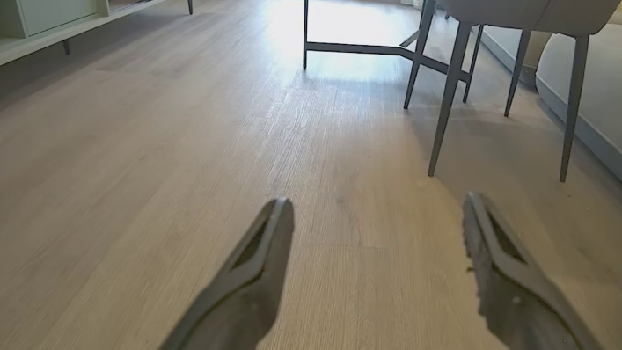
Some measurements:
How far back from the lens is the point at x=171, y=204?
105.0 cm

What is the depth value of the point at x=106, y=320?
77.2 cm

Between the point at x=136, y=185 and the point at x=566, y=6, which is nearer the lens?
The point at x=566, y=6

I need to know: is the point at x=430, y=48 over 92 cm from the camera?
Yes

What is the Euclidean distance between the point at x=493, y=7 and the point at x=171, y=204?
87.8 cm

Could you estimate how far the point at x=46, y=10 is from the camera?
154.3 cm

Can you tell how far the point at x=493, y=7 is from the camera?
94.1 cm

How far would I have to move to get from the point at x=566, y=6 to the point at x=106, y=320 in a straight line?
112.9 cm

